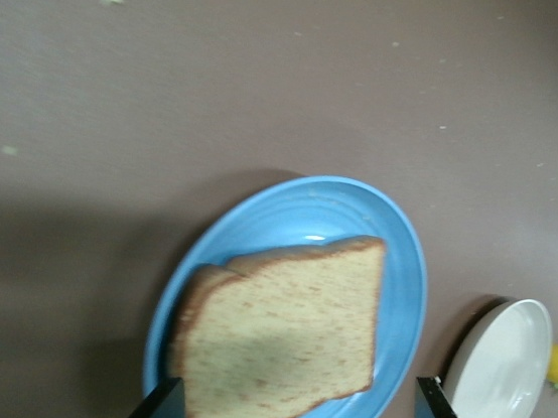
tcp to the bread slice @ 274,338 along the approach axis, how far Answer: 0.066 m.
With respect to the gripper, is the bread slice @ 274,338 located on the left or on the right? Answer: Left.
